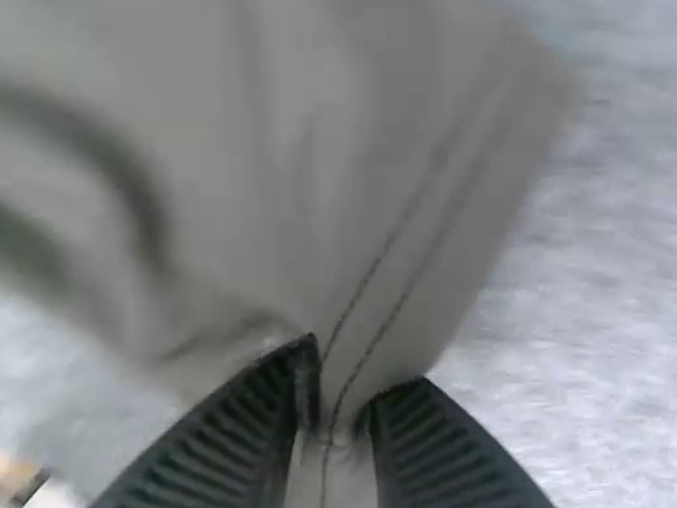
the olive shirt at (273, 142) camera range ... 15 centimetres.
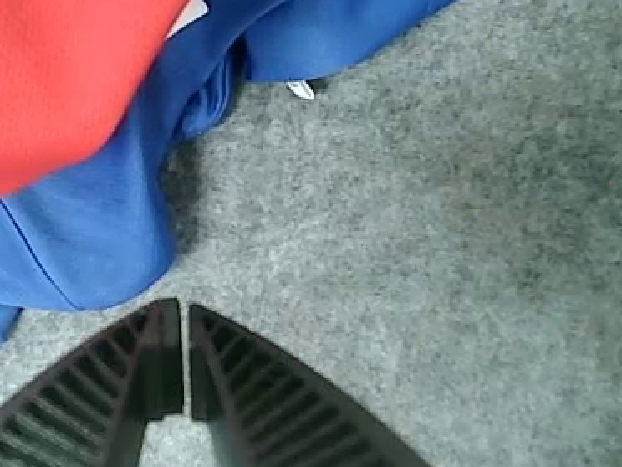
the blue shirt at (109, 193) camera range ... 22 centimetres.
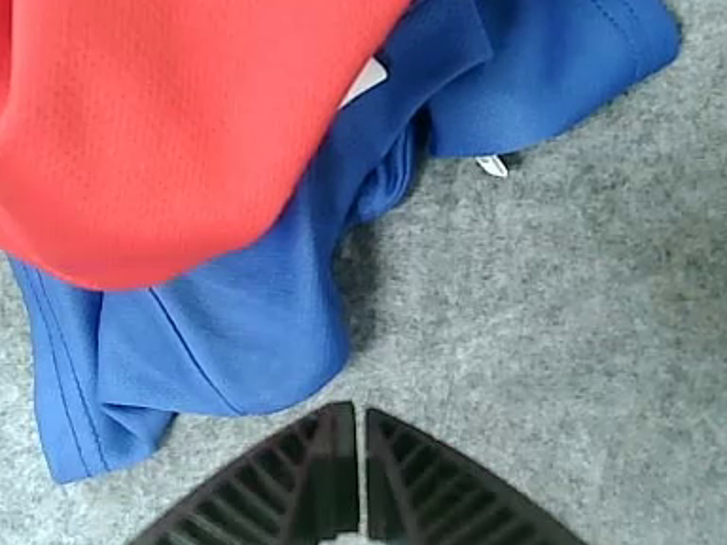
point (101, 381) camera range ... 26 centimetres.
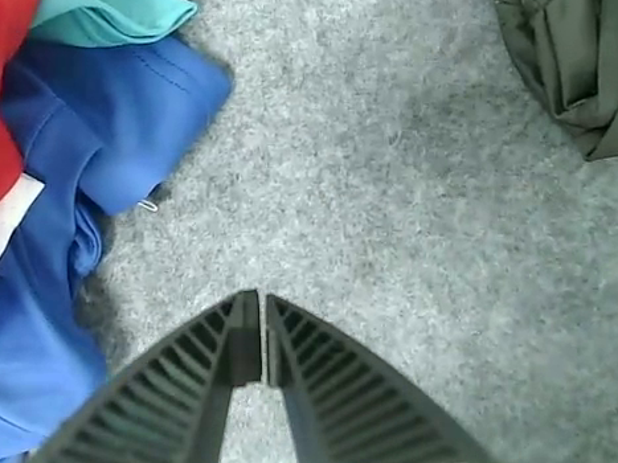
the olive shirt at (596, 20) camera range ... 20 centimetres.
